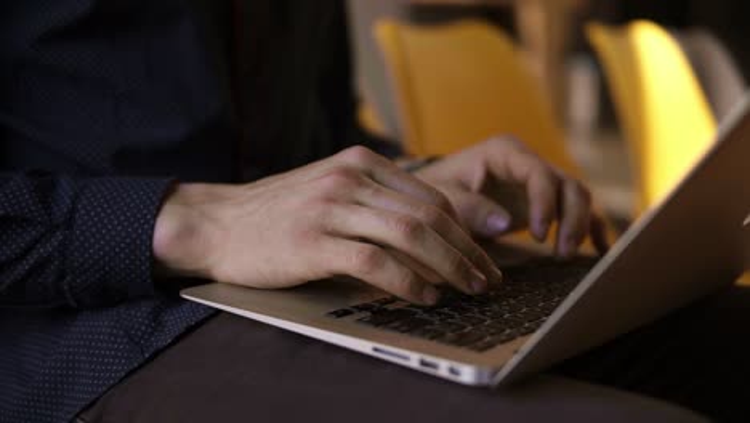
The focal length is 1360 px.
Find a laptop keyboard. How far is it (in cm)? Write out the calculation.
Pixel: (481, 310)
Opposite edges: (330, 316), (590, 268)
Apparent span = sqrt((590 - 330)^2 + (316 - 268)^2) = 264 px
True span ≈ 15.3 cm
Distance = focal length * true span / apparent span = 1360 * 15.3 / 264 = 78.8 cm
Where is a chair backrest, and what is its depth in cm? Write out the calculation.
Pixel: (465, 90)
Opposite edges: (375, 37), (579, 172)
Apparent span = sqrt((579 - 375)^2 + (172 - 37)^2) = 245 px
True span ≈ 31.9 cm
Distance = focal length * true span / apparent span = 1360 * 31.9 / 245 = 177.1 cm
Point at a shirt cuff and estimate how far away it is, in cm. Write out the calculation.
Pixel: (112, 241)
Opposite edges: (93, 306), (132, 178)
Apparent span = sqrt((132 - 93)^2 + (306 - 178)^2) = 134 px
True span ≈ 8.4 cm
Distance = focal length * true span / apparent span = 1360 * 8.4 / 134 = 85.3 cm
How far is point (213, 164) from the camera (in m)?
1.062
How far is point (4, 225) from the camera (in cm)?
85.8
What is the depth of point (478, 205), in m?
0.951
